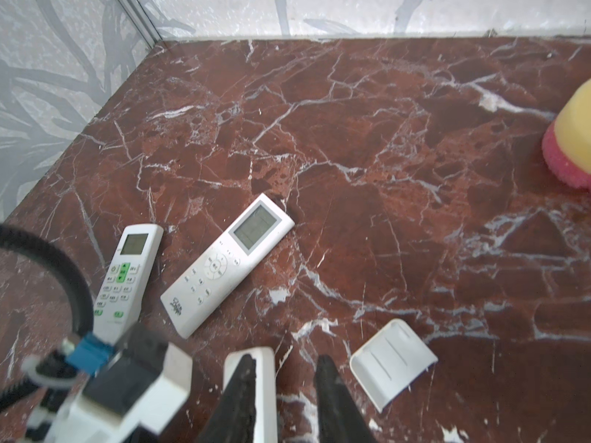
Q1. Tell me the distance from the camera to the small white cover at (393, 357). Measure in inches. Reply in plain English.
A1. The camera is 7.5 inches from the small white cover at (393, 357).

Q2. How long would the small white cover at (393, 357) be if I held it up to a ruler? Measure in inches. Reply in plain English.
A2. It's 2.2 inches long.

Q3. Estimate the camera's range to the white remote control at (246, 242). Measure in inches. Reply in plain English.
A3. 10.4 inches from the camera.

